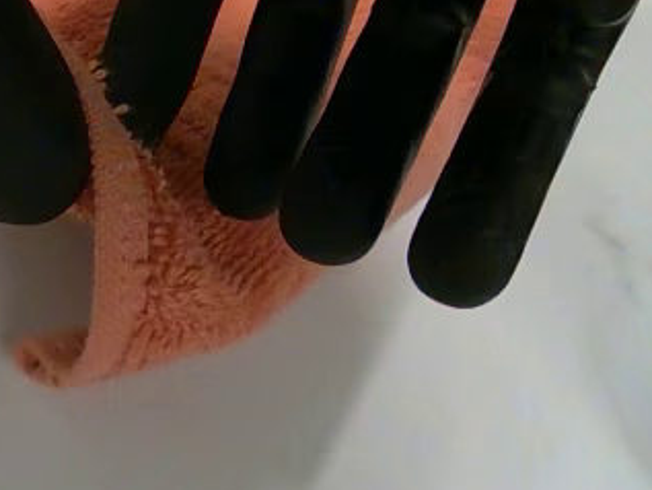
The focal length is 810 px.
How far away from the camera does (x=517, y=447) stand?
20.1cm

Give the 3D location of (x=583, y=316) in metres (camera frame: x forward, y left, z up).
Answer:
(0.247, -0.074, -0.021)

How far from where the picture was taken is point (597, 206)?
0.949 feet

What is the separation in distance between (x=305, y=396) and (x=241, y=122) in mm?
66

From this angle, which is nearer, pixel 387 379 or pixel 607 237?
pixel 387 379

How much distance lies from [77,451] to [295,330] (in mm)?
60

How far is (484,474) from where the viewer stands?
19.0 cm

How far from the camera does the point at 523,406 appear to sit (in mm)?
211

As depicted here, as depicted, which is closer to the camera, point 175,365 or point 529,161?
point 529,161

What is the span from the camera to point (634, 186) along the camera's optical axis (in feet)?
1.02

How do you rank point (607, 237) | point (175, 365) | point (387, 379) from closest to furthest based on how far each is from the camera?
1. point (175, 365)
2. point (387, 379)
3. point (607, 237)

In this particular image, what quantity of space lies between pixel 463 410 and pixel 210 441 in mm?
70

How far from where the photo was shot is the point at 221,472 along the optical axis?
0.15 m

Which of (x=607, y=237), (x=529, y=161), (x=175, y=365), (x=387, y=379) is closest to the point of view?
(x=529, y=161)

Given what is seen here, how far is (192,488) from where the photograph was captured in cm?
14.7

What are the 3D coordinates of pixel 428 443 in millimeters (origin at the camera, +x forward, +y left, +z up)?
(186, -23, -45)

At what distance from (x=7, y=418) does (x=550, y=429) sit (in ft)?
0.45

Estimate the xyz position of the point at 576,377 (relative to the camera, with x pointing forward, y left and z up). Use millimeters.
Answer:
(230, -67, -36)

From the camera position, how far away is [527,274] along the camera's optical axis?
0.24 m

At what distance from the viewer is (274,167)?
137mm

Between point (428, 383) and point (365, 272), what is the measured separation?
0.03 metres

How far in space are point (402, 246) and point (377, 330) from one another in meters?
0.03
